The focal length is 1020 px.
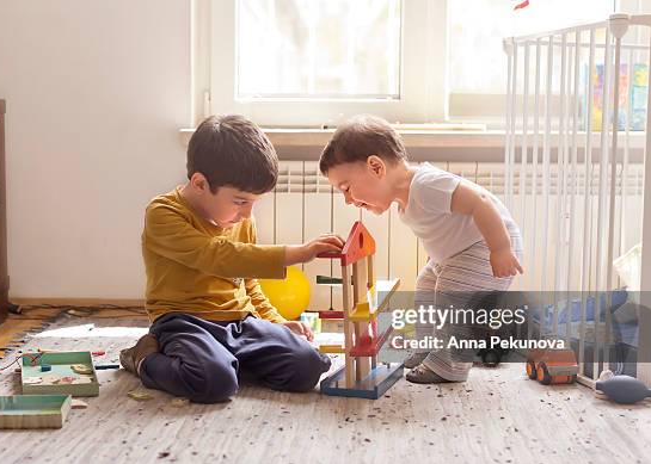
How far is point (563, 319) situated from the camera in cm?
236

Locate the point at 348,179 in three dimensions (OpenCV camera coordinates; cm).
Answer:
(5, -11, 215)

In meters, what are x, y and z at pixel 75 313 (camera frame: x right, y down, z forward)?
(-0.71, 0.23, 2.89)

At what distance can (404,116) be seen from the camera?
3.04 metres

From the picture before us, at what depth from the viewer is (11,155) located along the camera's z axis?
2.99 metres

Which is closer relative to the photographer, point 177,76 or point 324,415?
point 324,415

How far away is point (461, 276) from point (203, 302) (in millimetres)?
544

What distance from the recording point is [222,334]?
2086 mm

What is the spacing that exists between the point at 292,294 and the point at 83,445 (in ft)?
3.84

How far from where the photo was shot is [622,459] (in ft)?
5.29

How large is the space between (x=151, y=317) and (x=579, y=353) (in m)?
0.90

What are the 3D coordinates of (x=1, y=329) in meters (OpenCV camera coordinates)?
(-0.86, 0.26, 2.71)

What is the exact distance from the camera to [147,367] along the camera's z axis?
2036 mm

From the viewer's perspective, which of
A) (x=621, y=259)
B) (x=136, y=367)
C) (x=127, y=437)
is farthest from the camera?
(x=621, y=259)

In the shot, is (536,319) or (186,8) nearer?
(536,319)

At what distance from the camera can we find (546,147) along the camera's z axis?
2325 millimetres

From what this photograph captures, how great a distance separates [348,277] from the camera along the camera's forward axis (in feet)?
6.41

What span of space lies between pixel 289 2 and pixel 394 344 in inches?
47.4

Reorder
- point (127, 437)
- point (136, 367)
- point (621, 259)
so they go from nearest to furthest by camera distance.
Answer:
1. point (127, 437)
2. point (136, 367)
3. point (621, 259)

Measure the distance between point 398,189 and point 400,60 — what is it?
97 cm

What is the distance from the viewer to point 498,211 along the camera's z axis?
82.3 inches

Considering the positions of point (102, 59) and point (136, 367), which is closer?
point (136, 367)

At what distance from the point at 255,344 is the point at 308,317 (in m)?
0.49
